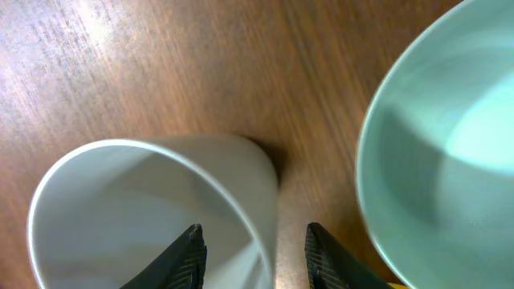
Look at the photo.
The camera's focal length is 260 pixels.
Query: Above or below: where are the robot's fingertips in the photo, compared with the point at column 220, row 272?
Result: The robot's fingertips appear above the point at column 220, row 272 in the photo.
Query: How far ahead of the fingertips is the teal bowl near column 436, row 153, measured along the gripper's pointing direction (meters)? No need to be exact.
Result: Counting only the direction the gripper points, the teal bowl near column 436, row 153 is ahead of the jaw tips by 0.04 meters.
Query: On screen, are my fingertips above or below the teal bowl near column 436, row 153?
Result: In the image, the fingertips are below the teal bowl near column 436, row 153.
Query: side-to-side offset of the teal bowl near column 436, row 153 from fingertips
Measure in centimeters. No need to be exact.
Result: With respect to the gripper tips, the lateral displacement of the teal bowl near column 436, row 153 is 9 centimeters to the right.
